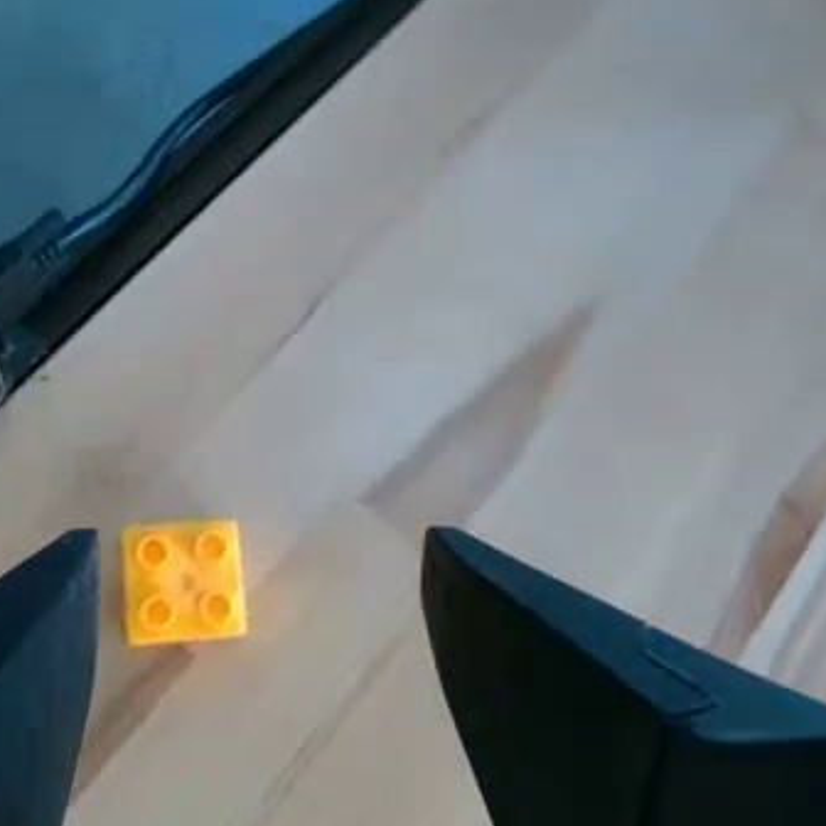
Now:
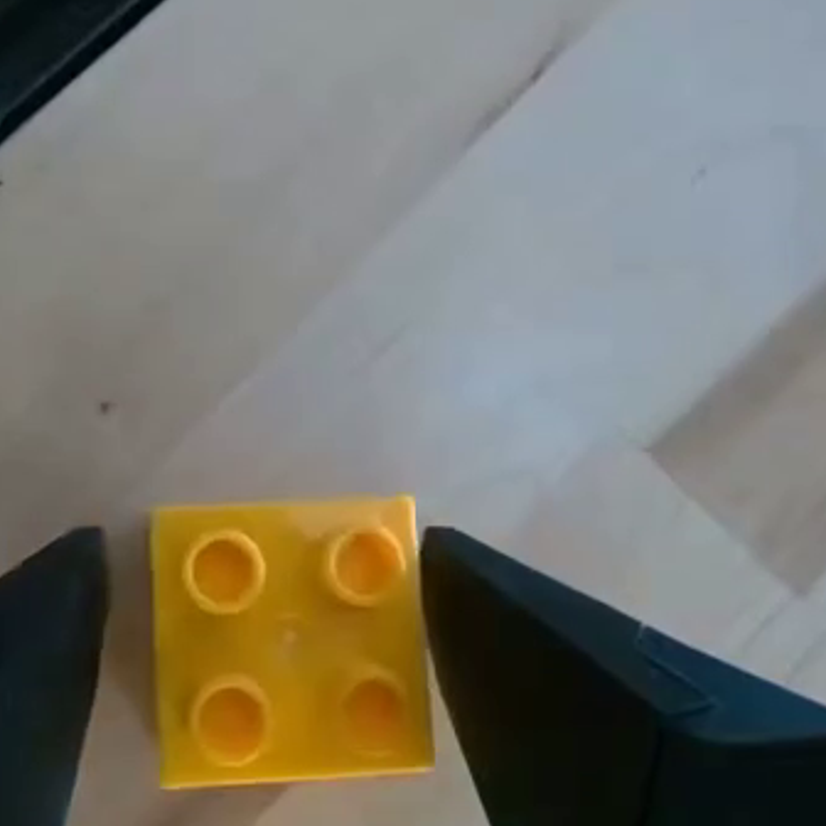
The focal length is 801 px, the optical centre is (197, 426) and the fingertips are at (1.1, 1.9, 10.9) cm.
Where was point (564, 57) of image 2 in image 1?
[326, 301]
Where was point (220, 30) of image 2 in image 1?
[153, 298]
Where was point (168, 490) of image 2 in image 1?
[132, 520]
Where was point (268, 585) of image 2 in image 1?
[172, 557]
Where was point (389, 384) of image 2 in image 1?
[233, 469]
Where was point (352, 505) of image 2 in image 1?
[207, 523]
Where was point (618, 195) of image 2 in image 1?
[347, 374]
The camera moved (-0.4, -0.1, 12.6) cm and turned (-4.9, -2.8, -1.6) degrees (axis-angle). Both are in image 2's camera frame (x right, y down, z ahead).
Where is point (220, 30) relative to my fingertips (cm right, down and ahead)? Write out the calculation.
In image 1: (153, 298)
Lens distortion: small
Without the rotation = (153, 298) rotated by (4.9, 2.8, 1.6) degrees = (196, 226)
Parallax in y = 226 - 30 = 196 px
Pixels from centre = 226 - 426 = -200 px
Depth = (focal length * move down - pixels from centre * move ahead) / parallax = (801 * (-0.1) - (-200) * 12.6) / 196 = (-80.1 - (-2520)) / 196 = 2439.9 / 196 = 12.4 cm
Right of the camera = (x - centre x) * depth / focal length = (220 - 197) * 12.4 / 801 = 0.4 cm
Down from the camera = (y - centre y) * depth / focal length = (30 - 426) * 12.4 / 801 = -6.1 cm
From the fingertips = (right, down, depth) - fingertips = (0.4, -6.1, 12.4) - (1.1, 1.9, 10.9) = (-0.7, -8.0, 1.5) cm
If I closed now, would that point be between the fingertips? no
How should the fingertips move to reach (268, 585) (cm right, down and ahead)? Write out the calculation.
In image 1: (172, 557)
Lens distortion: small
Without the rotation = (172, 557) rotated by (4.9, 2.8, 1.6) degrees = (209, 487)
Parallax in y = 487 - 585 = -98 px
Pixels from centre = 487 - 426 = 61 px
Depth = (focal length * move down - pixels from centre * move ahead) / parallax = (801 * (-0.1) - 61 * 12.6) / (-98) = (-80.1 - 768.6) / (-98) = -848.7 / (-98) = 8.7 cm
Right of the camera = (x - centre x) * depth / focal length = (268 - 197) * 8.7 / 801 = 0.8 cm
Down from the camera = (y - centre y) * depth / focal length = (585 - 426) * 8.7 / 801 = 1.7 cm
From the fingertips = (right, down, depth) - fingertips = (0.8, 1.7, 8.7) - (1.1, 1.9, 10.9) = (-0.3, -0.2, -2.2) cm
If I closed now, would that point be between the fingertips? yes
